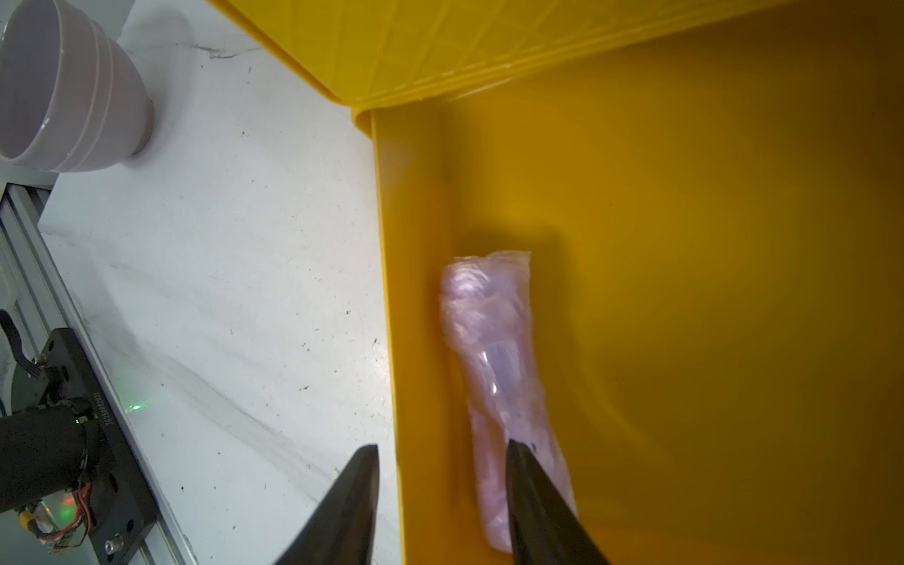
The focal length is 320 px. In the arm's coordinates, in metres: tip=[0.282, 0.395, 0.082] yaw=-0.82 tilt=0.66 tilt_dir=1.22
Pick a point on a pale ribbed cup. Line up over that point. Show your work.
Pale ribbed cup: pixel (73, 87)
Spot straight below the gripper: (469, 431)
Error right in the image ≈ -0.269 m
Error up in the image ≈ 0.185 m
Image right, in the arm's axes = (cos(yaw), sin(yaw)) = (cos(-0.82), sin(-0.82)) = (0.682, -0.731)
Image up, in the arm's axes = (-sin(yaw), cos(yaw)) = (0.731, 0.682)
Move = error right × image right + error up × image up = -0.269 × (0.682, -0.731) + 0.185 × (0.731, 0.682) = (-0.048, 0.323) m
New position = tip + move = (0.282, 0.395) + (-0.048, 0.323) = (0.234, 0.718) m
Length of the move = √((-0.048)² + 0.323²) = 0.327 m
Lined up before moving (within 0.02 m)? 0.327 ≥ 0.02, so no
